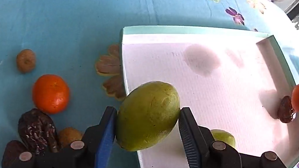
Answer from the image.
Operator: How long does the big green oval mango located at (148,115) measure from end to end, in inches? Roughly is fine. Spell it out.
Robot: Two inches
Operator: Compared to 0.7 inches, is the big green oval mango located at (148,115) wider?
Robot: Yep
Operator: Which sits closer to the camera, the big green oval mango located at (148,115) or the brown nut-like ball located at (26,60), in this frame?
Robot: The big green oval mango
